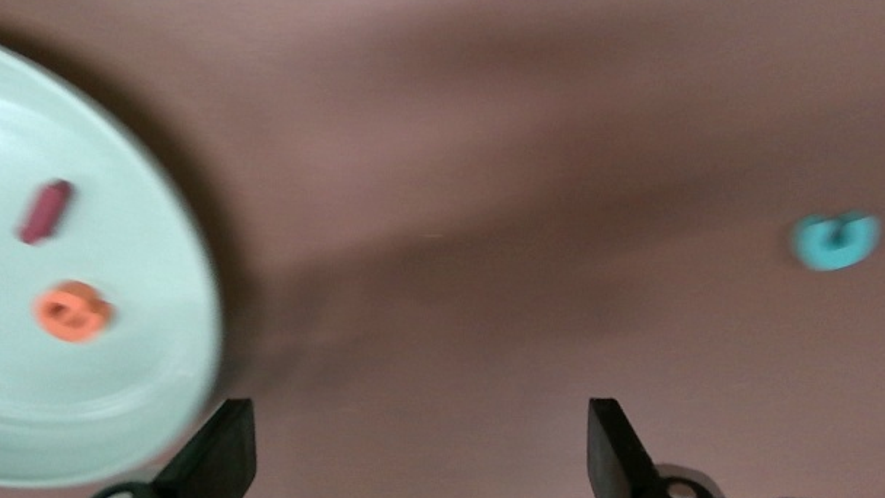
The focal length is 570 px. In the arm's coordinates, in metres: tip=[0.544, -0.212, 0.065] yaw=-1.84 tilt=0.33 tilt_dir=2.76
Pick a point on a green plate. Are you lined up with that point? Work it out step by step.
Green plate: pixel (80, 412)
Spot straight below the gripper: (439, 280)
Offset right in the image ≈ -0.160 m
Offset up in the image ≈ -0.060 m
Image right, in the arm's axes = (cos(yaw), sin(yaw)) = (cos(-1.84), sin(-1.84)) = (-0.266, -0.964)
Image up, in the arm's axes = (-sin(yaw), cos(yaw)) = (0.964, -0.266)
Move = offset right × image right + offset up × image up = -0.160 × (-0.266, -0.964) + (-0.060) × (0.964, -0.266) = (-0.015, 0.170) m
Goal = tip + move = (0.544, -0.212) + (-0.015, 0.170) = (0.529, -0.042) m
Length of the move = √((-0.015)² + 0.170²) = 0.171 m
Lined up (within 0.02 m)? 0.171 ≥ 0.02, so no
